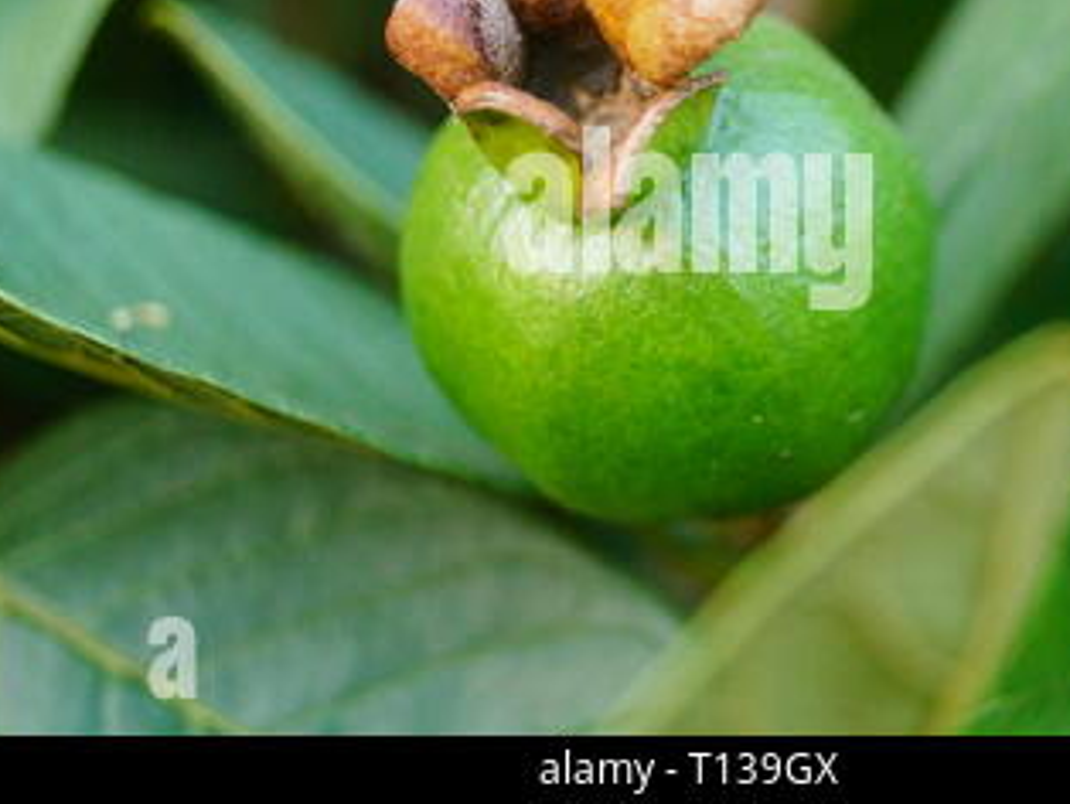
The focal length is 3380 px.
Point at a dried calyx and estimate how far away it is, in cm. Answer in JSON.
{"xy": [598, 1], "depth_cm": 24.7}
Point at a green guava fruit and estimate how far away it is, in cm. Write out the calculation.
Location: (683, 332)
Edge pixels: (431, 366), (928, 223)
Size in the image = sqrt((928 - 431)^2 + (366 - 223)^2) = 517 px
Actual size: about 4.0 cm
Depth = focal length * actual size / size in the image = 3380 * 4.0 / 517 = 26.2 cm
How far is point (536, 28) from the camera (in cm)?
26.4
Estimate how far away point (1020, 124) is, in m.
0.31
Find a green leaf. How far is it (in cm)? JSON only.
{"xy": [901, 563], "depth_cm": 27.4}
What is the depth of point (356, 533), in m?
0.30
